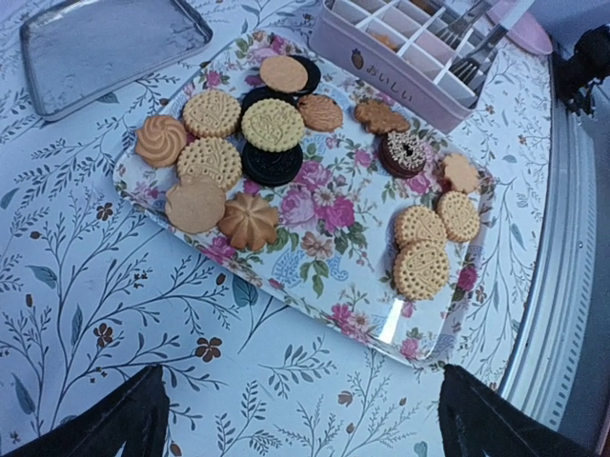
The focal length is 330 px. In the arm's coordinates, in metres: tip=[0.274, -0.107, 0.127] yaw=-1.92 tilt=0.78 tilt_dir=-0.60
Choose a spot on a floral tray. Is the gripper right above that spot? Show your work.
Floral tray: at (327, 267)
Where the gripper would land: (259, 353)
Error right in the picture ≈ 0.048 m
Error up in the picture ≈ 0.063 m
Picture right, in the arm's axes = (cos(yaw), sin(yaw)) = (cos(-1.92), sin(-1.92)) = (-0.342, -0.940)
Picture up, in the arm's axes = (-sin(yaw), cos(yaw)) = (0.940, -0.342)
Move = error right · picture right + error up · picture up = 0.048 · (-0.342, -0.940) + 0.063 · (0.940, -0.342) = (0.043, -0.067) m
Target = tip + move = (0.274, -0.107) + (0.043, -0.067) = (0.317, -0.174) m
Distance to move = √(0.043² + (-0.067)²) = 0.080 m
Lined up (within 0.02 m)? 0.080 ≥ 0.02, so no
